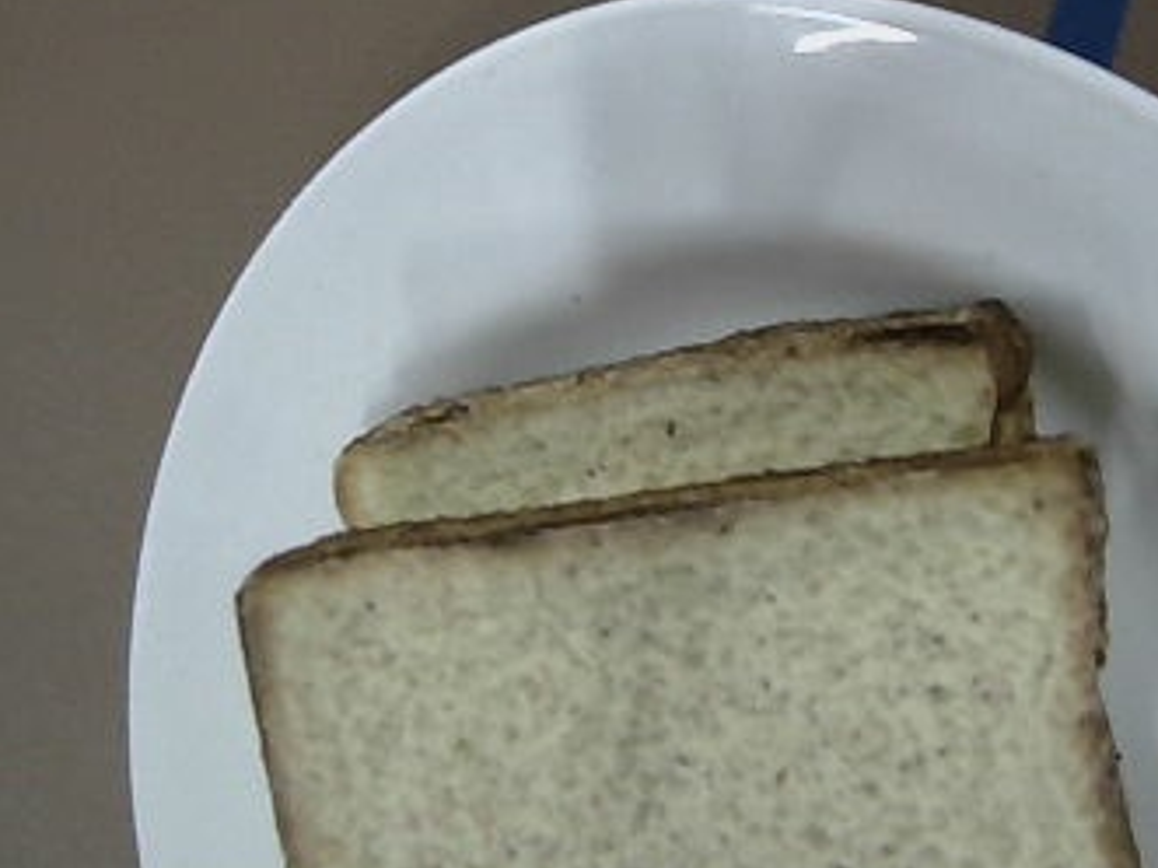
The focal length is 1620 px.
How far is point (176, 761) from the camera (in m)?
0.268
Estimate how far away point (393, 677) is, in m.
0.207
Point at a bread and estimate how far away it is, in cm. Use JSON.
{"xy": [690, 778], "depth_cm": 19.6}
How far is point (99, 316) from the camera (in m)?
0.323
